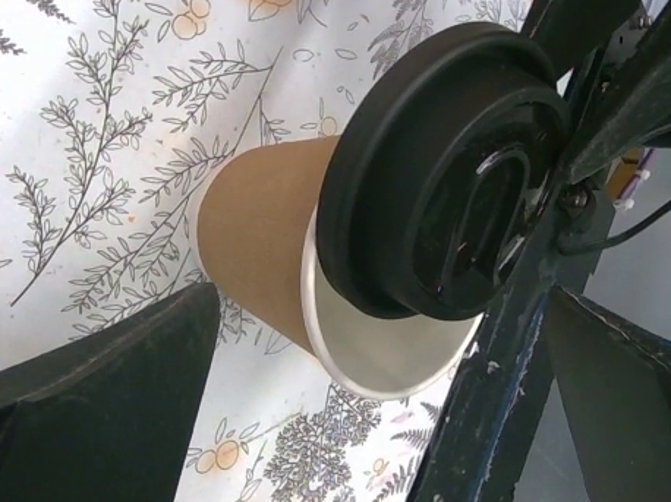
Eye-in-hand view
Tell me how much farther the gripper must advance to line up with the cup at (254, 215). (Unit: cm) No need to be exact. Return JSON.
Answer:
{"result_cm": 4}
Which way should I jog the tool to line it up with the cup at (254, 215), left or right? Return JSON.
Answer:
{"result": "left"}
